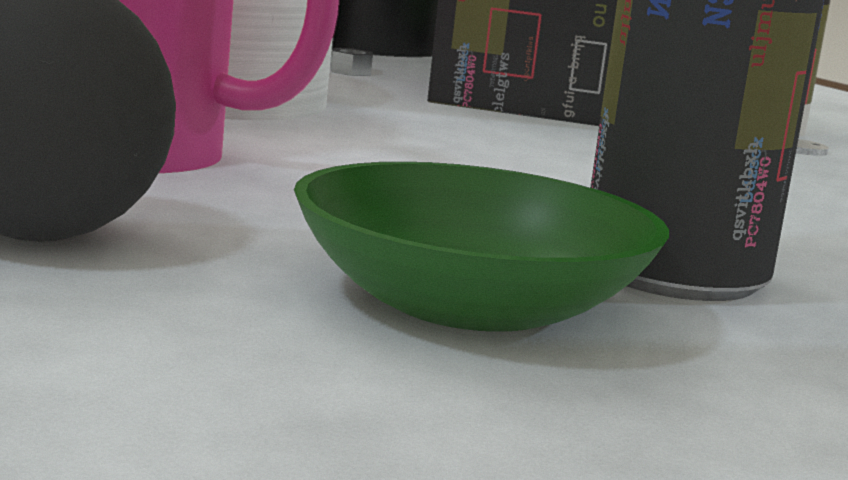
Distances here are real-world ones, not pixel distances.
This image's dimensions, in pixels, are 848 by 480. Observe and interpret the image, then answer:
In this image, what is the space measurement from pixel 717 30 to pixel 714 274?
0.208ft

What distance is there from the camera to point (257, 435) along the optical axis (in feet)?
0.833

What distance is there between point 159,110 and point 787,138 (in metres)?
0.160

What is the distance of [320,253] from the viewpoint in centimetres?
37.1

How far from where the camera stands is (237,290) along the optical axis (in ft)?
1.094

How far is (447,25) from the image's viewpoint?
608 millimetres

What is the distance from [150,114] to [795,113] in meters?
0.164

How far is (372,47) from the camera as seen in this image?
74.2 centimetres

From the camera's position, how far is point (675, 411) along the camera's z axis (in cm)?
28.9

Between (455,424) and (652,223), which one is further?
(652,223)

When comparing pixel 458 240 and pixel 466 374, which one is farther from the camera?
pixel 458 240

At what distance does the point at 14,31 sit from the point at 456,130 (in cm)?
26.5

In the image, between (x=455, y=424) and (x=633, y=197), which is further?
(x=633, y=197)

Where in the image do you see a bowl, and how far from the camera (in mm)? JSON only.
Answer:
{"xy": [479, 226], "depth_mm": 374}

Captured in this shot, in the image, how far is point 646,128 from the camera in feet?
1.175

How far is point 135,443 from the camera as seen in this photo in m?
0.245

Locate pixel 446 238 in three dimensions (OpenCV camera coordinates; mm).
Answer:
(6, 0, 371)

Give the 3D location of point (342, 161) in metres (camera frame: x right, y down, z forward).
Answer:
(-0.028, -0.027, 0.483)
